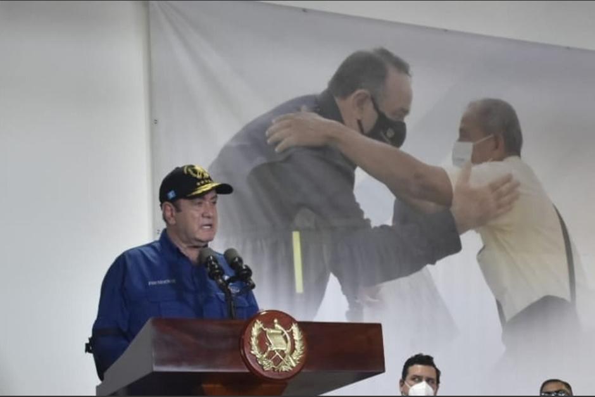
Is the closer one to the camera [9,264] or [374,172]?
[9,264]

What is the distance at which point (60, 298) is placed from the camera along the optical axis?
5462mm

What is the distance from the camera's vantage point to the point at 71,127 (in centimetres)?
580

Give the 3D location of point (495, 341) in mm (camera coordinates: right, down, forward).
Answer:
(701, 505, 6400)

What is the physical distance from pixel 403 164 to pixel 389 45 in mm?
497

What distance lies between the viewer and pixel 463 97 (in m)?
6.81

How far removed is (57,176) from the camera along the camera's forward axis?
5.67m

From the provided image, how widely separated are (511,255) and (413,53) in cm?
86

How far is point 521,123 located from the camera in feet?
22.5

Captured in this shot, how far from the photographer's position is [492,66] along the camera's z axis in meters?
6.95

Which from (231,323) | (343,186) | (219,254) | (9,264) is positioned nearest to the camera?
(231,323)

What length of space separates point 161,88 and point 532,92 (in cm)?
163

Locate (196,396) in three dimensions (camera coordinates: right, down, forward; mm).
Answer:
(-187, 365, 3354)

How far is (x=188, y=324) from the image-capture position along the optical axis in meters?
3.15

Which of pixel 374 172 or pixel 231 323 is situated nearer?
pixel 231 323

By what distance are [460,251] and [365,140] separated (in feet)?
1.72

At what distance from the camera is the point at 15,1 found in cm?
591

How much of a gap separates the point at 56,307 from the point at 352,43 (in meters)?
1.81

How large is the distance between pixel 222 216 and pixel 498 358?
45.8 inches

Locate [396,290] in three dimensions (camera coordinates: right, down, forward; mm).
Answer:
(343, 318, 6278)

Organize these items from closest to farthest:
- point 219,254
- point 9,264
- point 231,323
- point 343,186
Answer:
point 231,323
point 219,254
point 9,264
point 343,186

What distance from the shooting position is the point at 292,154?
6275 mm

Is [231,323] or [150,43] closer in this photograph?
[231,323]
